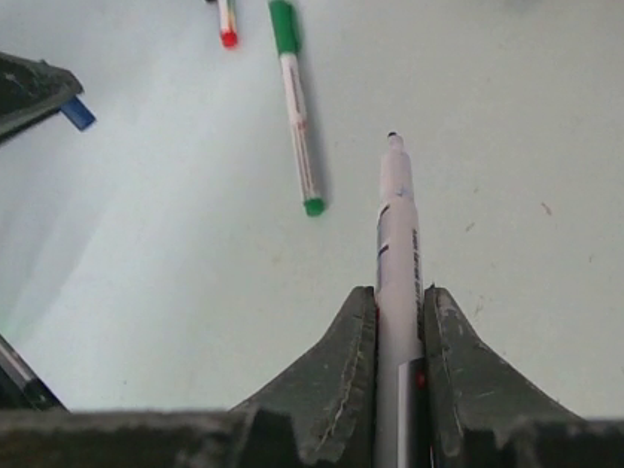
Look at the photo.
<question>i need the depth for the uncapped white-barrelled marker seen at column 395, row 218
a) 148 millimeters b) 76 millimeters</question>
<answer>a)</answer>
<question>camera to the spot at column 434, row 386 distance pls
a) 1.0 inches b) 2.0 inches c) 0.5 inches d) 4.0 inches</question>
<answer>d)</answer>
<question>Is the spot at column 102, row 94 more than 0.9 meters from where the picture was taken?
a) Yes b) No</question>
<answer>b)</answer>
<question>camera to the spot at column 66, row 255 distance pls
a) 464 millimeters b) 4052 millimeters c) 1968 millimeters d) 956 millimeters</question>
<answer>a)</answer>
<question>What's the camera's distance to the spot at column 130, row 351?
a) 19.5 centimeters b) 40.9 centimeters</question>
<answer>b)</answer>
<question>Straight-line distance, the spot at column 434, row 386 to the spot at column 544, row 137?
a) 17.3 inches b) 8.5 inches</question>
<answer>b)</answer>
